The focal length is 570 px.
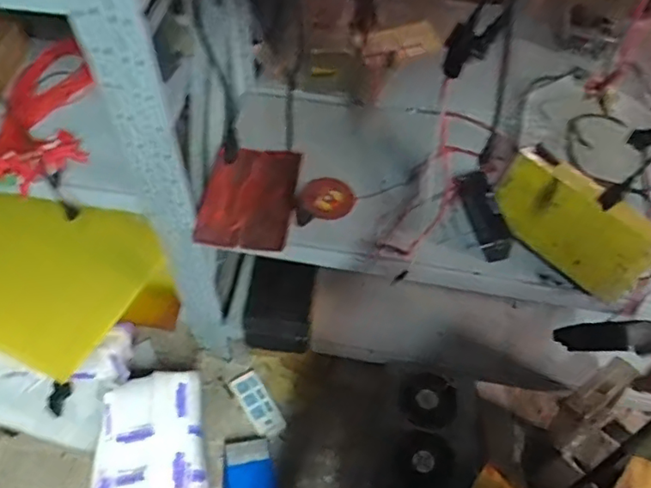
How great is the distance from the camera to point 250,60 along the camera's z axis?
4.104 feet

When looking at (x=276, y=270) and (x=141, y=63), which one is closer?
(x=141, y=63)

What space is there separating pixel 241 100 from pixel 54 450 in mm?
1004

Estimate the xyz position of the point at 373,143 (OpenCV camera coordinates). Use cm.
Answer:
(10.5, -22.1, 131.2)

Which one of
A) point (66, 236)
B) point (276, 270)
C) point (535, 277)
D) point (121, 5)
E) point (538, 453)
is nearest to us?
point (121, 5)

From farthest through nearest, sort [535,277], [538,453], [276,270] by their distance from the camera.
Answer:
[538,453]
[276,270]
[535,277]

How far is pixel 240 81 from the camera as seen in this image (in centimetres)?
127.4

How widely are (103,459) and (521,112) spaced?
1152 millimetres

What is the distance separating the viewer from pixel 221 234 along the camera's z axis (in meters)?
1.076

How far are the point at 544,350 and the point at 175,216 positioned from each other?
91.0cm

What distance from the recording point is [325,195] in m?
1.126

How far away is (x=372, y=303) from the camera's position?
1.337m

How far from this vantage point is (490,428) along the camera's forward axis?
1.499 meters

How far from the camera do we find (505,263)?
103.8 centimetres

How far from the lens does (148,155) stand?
925 millimetres

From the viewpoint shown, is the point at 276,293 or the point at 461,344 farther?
the point at 461,344

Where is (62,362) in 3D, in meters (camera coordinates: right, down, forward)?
(-0.670, 0.300, 1.392)

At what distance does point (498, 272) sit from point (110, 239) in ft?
2.937

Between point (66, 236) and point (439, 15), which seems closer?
point (66, 236)

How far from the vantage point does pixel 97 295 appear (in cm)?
139.9

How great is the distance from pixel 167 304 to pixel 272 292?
348 mm

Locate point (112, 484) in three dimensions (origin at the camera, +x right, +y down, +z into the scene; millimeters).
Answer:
(-449, 505, 1138)

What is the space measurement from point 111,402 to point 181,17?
2.709ft
